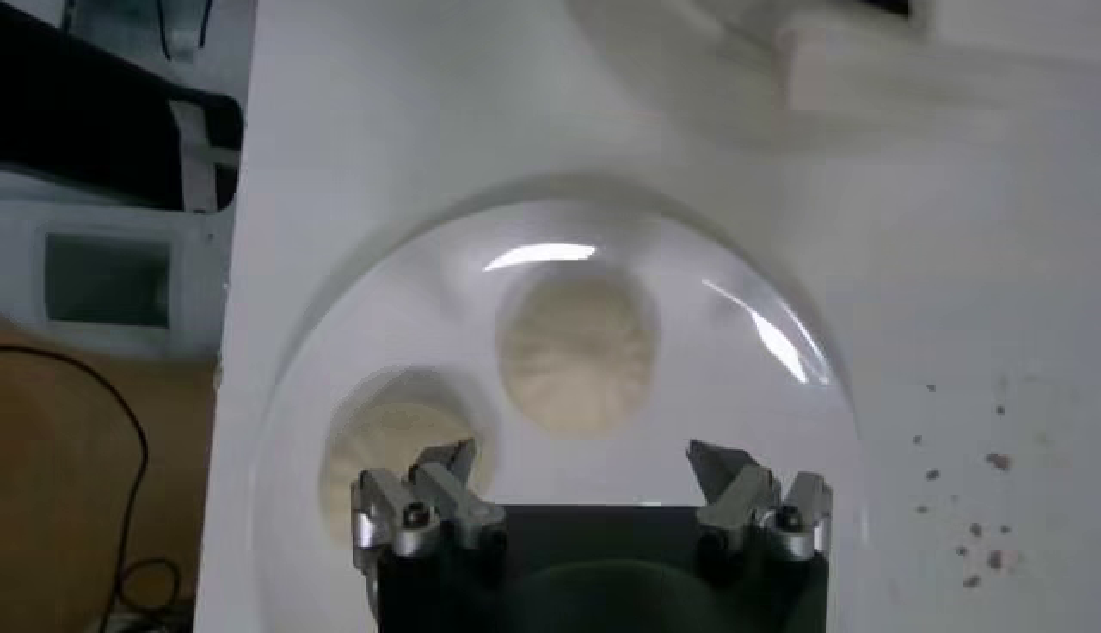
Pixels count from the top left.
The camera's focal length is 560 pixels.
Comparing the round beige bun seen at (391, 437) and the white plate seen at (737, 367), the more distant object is the white plate.
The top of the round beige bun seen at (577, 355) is 4.1 cm above the table.
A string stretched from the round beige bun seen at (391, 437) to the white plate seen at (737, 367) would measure 18.7 cm.
